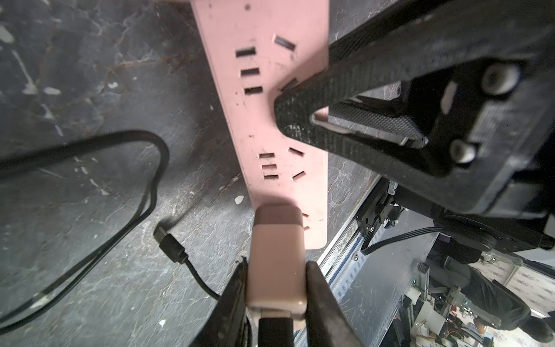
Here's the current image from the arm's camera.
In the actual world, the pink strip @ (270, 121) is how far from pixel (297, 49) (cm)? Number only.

2.7

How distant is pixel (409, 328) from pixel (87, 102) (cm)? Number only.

97.8

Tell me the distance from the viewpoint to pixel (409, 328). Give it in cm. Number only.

67.4

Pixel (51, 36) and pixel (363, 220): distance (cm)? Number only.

32.1

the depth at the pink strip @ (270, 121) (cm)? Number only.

8.2

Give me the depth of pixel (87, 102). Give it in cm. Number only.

8.8

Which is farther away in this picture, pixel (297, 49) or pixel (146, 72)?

pixel (146, 72)

